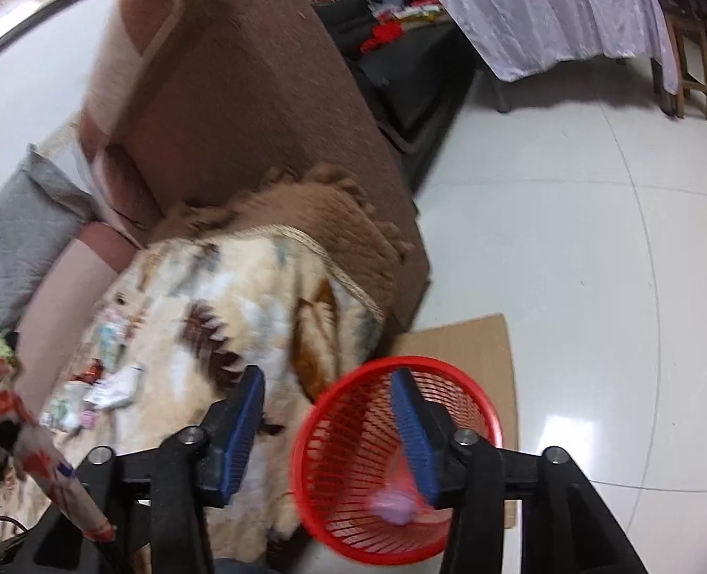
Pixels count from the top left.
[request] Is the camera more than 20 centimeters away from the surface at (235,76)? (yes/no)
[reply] Yes.
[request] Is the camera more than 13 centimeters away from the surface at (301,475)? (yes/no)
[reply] Yes.
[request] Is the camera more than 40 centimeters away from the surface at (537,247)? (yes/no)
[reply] Yes.
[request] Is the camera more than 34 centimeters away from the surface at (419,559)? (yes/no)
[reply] No.
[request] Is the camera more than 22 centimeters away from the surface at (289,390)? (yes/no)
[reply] Yes.
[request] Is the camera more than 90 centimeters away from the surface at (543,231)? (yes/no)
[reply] No.
